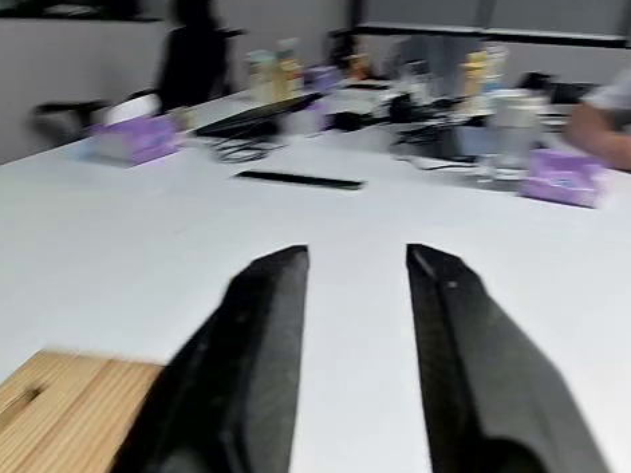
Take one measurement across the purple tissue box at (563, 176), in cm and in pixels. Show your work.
True span ≈ 8.5 cm
Edges: (559, 202), (568, 153)
Span in pixels = √((568 - 559)² + (202 - 153)²) = 50 px
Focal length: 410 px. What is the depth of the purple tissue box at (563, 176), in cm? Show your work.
Distance = focal length × true span / span in pixels = 410 × 8.5 / 50 = 69.7 cm
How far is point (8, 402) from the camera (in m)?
0.245
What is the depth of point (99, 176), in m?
0.645
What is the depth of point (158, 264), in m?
0.431
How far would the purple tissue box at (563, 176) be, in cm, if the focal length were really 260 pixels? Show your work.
Distance = focal length × true span / span in pixels = 260 × 8.5 / 50 = 44.2 cm
